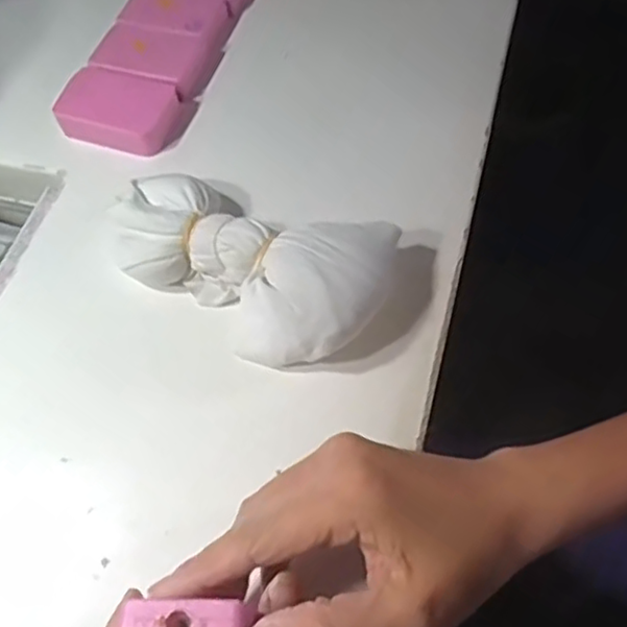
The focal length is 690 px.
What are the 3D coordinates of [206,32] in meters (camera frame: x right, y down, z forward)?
(-0.075, -0.195, 0.485)

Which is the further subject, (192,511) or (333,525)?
(192,511)

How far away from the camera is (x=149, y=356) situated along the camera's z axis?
0.38 m

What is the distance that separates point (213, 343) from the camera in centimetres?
37.7

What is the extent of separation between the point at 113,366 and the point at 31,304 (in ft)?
0.20

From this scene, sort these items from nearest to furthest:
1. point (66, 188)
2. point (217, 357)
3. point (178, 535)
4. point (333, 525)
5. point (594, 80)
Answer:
1. point (333, 525)
2. point (178, 535)
3. point (217, 357)
4. point (66, 188)
5. point (594, 80)

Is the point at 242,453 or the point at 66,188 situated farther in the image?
the point at 66,188

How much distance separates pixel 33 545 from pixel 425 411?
0.20 meters

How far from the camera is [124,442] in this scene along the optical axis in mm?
357

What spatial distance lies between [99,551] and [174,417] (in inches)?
2.91

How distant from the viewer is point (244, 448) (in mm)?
347

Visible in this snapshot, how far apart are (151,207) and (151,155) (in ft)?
0.23

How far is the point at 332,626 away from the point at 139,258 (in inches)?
9.18

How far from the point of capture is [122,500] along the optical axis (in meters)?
0.34

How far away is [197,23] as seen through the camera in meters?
0.49

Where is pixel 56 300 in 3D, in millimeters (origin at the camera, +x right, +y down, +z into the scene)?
(-143, -7, 388)

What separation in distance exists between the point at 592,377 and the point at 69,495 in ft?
3.78

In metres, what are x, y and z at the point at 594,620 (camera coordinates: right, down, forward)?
(0.148, 0.162, 0.362)

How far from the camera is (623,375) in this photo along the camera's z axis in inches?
49.91

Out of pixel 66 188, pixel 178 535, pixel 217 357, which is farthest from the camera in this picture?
pixel 66 188

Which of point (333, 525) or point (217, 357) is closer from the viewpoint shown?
point (333, 525)

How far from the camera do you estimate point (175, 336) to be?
381 millimetres

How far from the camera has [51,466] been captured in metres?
0.35
